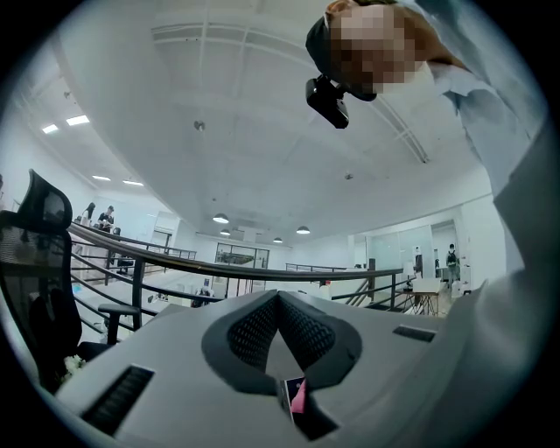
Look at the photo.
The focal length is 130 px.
As for the spot at pixel <227, 191> and the spot at pixel <251, 241>, the farther away is the spot at pixel <251, 241>.
Comparing the spot at pixel <188, 203> with the spot at pixel <395, 161>, the object at greater depth is the spot at pixel <188, 203>.
From where the picture was taken, the spot at pixel <374, 239> is about 5.08 meters away.
